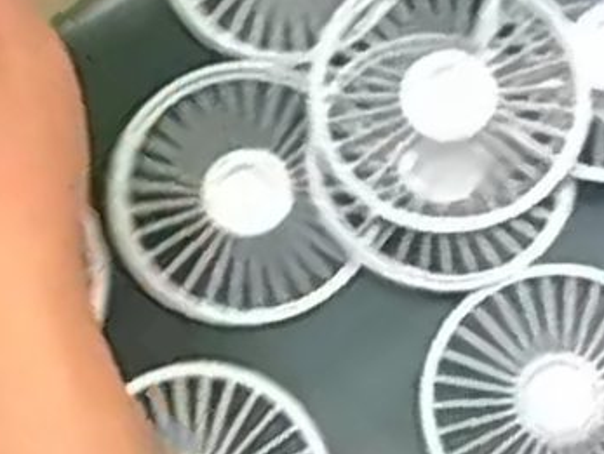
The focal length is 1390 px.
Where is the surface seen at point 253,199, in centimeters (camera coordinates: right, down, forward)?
(-1.6, -0.9, 47.3)

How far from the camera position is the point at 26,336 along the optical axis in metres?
0.360

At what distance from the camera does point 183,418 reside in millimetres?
459

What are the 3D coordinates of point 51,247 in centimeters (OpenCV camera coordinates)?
(-6.5, 0.5, 36.9)

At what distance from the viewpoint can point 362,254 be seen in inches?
17.61

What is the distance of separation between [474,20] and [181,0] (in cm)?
10.2

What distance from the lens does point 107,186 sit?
474 mm

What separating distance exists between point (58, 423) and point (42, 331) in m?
0.024

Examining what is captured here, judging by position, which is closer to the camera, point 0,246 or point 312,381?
point 0,246

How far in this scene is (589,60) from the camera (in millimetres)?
448

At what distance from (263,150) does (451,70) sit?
71 millimetres

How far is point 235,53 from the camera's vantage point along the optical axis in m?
0.485

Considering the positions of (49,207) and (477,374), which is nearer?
(49,207)

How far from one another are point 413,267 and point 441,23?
0.276 ft

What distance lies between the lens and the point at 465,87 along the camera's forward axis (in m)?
0.452

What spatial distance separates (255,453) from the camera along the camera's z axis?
45.7 cm

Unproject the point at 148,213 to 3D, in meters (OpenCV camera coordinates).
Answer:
(-0.051, -0.005, 0.472)

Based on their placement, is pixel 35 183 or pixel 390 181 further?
pixel 390 181

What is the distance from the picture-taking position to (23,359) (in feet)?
1.178

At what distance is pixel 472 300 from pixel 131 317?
113mm
